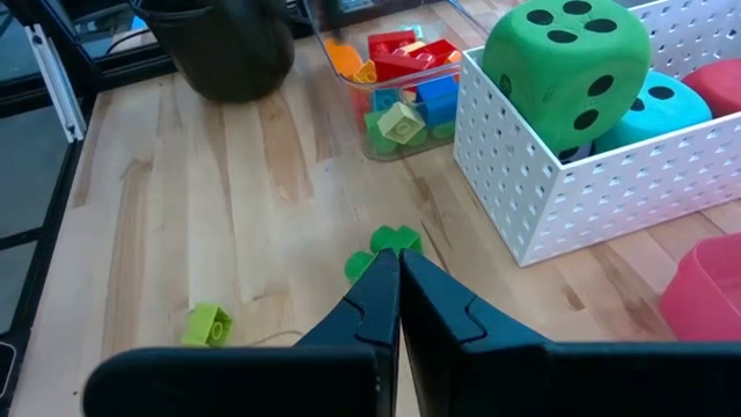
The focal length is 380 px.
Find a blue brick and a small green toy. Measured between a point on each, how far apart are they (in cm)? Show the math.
Blue brick: pixel (435, 92), depth ≈ 36.8 cm
Small green toy: pixel (210, 320), depth ≈ 28.6 cm
Difference in the image plane ≈ 27.2 cm
Depth difference = 36.8 − 28.6 = 8.2 cm
Total distance = √(difference in the image plane² + depth difference²) = √(27.2² + 8.2²) = 28.4 cm
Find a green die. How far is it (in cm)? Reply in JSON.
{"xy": [567, 51], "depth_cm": 22.1}
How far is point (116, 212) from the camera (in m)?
0.41
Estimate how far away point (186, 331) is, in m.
0.28
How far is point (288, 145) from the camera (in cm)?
44.4
